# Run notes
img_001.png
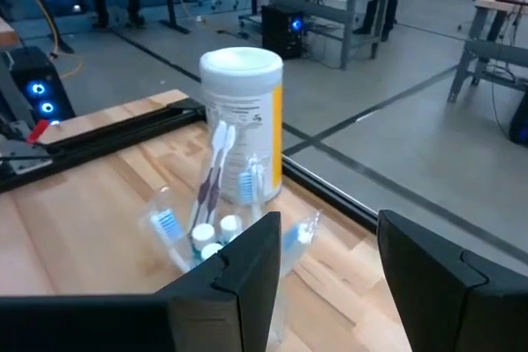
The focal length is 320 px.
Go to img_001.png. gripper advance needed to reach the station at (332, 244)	29 cm
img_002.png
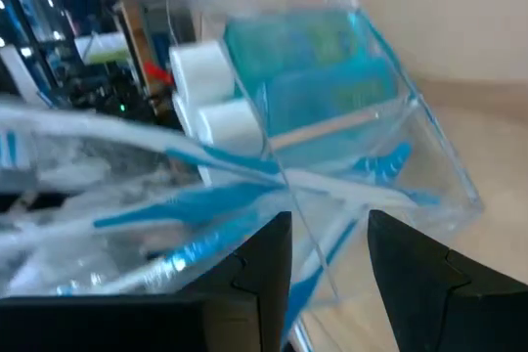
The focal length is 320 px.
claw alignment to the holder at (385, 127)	Right 3 cm, up 2 cm
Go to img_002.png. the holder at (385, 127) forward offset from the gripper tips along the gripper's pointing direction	6 cm
